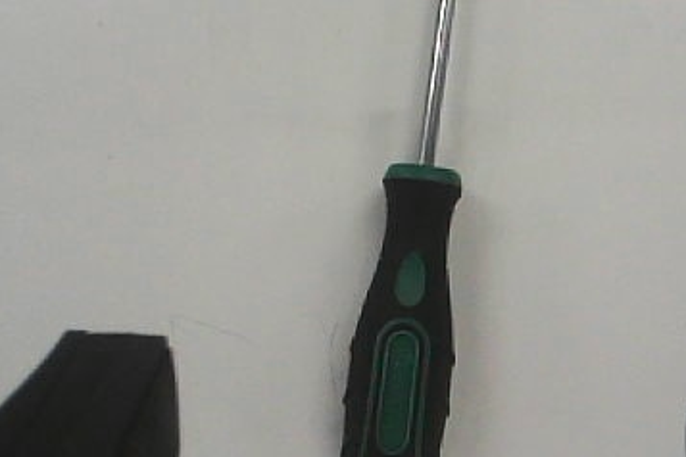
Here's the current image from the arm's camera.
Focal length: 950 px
Please say distance from gripper finger tip until the screwdriver located at (396, 398). Tell me briefly.
Answer:
About 0.164 metres straight-line.
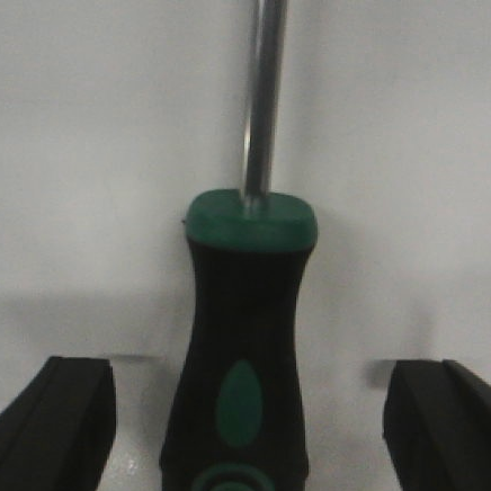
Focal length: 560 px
Please say distance from gripper finger tip until the screwdriver located at (232, 461). Tell me briefly.
Answer:
About 0.015 metres straight-line.
